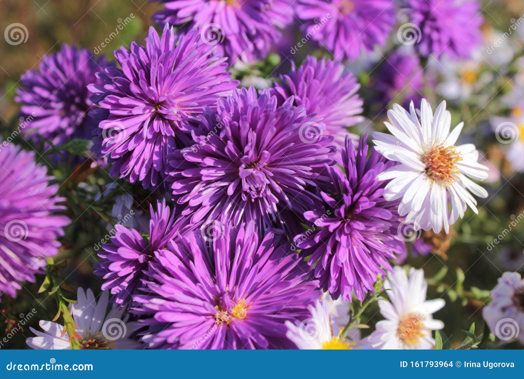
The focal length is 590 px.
The estimated distance from the purple aster flower seen at <226, 292> to the green leaf seen at <74, 146> is 6 cm.
The scene depth at the white daisy flower seen at <429, 167> is 15 cm.
The green leaf seen at <74, 146> sits 16 cm from the camera.
Depth comparison of the surface at <266, 178> and the surface at <327, 27>: the farther is the surface at <327, 27>.
As the crow flies, the surface at <266, 178> to the white daisy flower seen at <429, 167> is 4 cm.
The distance from the surface at <327, 27> to the daisy center disc florets seen at <442, 163> is 6 cm.
